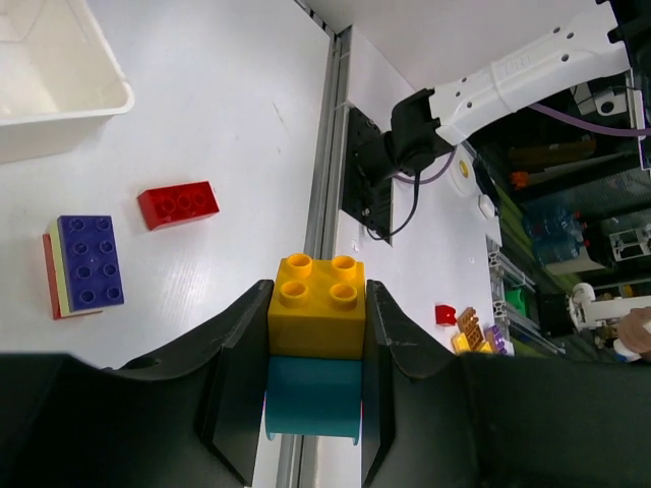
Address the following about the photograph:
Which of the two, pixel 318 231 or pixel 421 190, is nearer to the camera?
pixel 318 231

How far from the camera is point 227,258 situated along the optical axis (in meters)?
0.400

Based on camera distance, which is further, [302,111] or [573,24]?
[302,111]

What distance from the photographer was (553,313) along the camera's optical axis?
39.69 inches

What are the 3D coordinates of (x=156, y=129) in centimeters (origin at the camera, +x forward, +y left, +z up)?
(37.8, 16.1, 11.2)

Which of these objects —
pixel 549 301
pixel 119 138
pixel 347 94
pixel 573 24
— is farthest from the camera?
pixel 549 301

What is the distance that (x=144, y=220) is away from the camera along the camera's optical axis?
347 millimetres

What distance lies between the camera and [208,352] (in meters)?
0.082

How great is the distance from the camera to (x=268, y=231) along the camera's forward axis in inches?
17.72

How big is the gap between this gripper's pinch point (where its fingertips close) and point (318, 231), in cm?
36.5

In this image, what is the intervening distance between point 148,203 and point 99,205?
0.037m

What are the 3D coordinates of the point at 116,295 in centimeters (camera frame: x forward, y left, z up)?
(26.8, 14.1, -3.2)

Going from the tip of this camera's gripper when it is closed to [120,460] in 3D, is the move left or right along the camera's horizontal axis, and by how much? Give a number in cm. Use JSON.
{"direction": "left", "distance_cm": 2.0}

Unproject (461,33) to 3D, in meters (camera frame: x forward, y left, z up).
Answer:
(0.713, -0.244, 0.387)

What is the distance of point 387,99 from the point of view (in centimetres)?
73.4

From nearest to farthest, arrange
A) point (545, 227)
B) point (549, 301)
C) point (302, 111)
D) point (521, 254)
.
point (302, 111) → point (549, 301) → point (521, 254) → point (545, 227)

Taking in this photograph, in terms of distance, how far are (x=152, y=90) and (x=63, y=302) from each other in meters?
0.225

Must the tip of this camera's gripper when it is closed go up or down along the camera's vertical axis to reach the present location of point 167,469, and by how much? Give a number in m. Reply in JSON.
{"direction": "down", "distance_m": 0.019}

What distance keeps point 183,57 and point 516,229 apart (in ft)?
13.622

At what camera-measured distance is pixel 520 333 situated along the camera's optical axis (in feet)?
3.099

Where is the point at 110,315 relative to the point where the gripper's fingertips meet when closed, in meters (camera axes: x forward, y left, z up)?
(0.158, 0.161, -0.036)

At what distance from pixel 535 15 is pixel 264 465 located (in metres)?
0.791

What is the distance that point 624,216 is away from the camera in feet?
13.836

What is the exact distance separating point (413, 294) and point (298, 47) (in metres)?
0.415

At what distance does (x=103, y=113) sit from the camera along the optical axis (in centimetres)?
25.0
